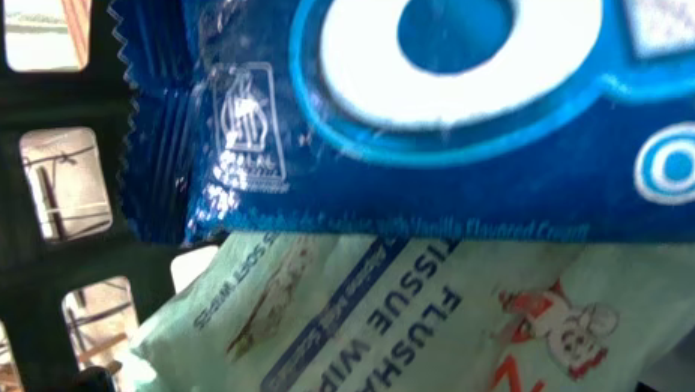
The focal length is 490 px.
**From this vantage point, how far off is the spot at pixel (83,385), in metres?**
0.085 metres.

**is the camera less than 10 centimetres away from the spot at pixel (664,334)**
Yep.

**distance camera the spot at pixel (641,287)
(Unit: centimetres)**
6.7 centimetres.

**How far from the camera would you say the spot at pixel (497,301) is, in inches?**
2.7 inches.

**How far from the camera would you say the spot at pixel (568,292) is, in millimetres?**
67 millimetres.

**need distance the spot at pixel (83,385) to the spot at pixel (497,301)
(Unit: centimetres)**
7.3 centimetres.

